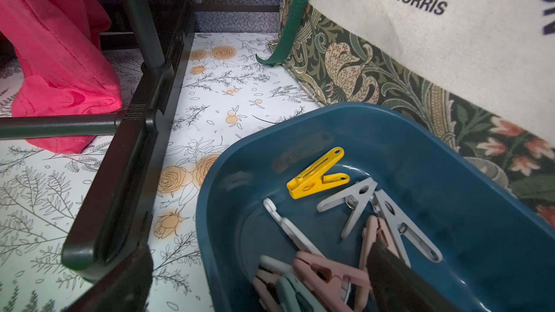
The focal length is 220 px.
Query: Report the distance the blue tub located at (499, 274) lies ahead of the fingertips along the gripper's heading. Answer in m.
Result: 0.016 metres
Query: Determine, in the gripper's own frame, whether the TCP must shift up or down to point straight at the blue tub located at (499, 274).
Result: down
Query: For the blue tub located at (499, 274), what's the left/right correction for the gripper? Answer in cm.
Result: 13.9 centimetres to the right
